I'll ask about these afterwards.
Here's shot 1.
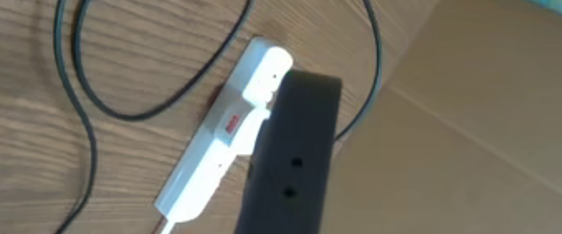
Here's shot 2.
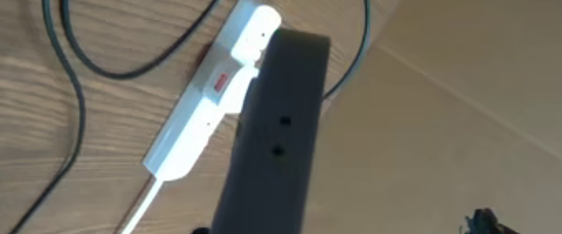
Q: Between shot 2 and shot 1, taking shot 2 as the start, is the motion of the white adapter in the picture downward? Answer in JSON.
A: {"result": "yes"}
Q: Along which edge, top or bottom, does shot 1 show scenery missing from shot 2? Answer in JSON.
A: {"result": "top"}
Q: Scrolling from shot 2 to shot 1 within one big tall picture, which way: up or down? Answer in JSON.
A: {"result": "up"}
